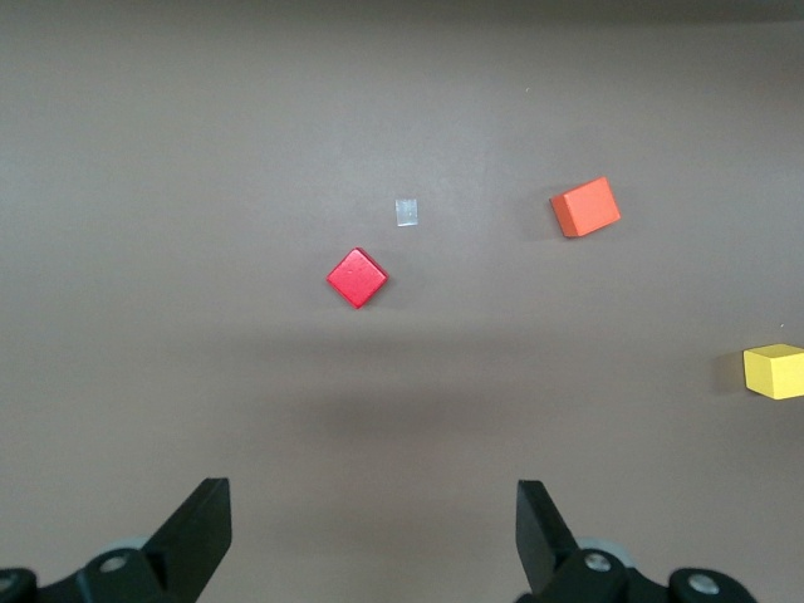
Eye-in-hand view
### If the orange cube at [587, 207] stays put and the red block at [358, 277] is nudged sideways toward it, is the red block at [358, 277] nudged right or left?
Right.

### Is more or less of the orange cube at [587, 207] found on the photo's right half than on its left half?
More.

